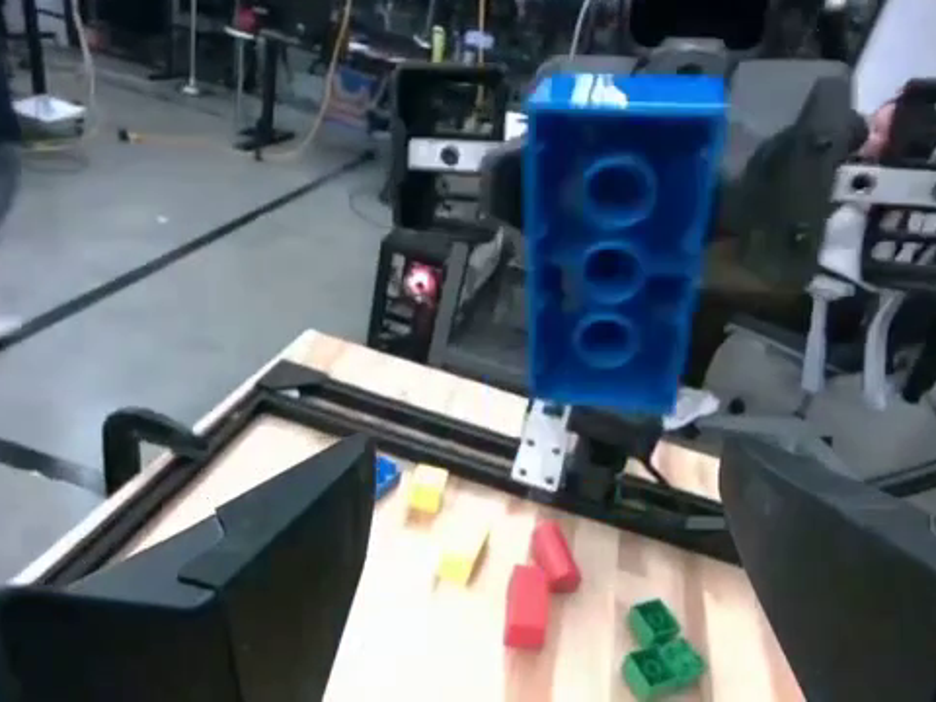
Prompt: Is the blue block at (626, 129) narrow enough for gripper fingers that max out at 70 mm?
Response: Yep

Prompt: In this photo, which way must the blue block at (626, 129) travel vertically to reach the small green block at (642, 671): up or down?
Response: Down

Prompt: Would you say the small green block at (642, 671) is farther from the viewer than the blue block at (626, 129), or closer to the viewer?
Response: Farther

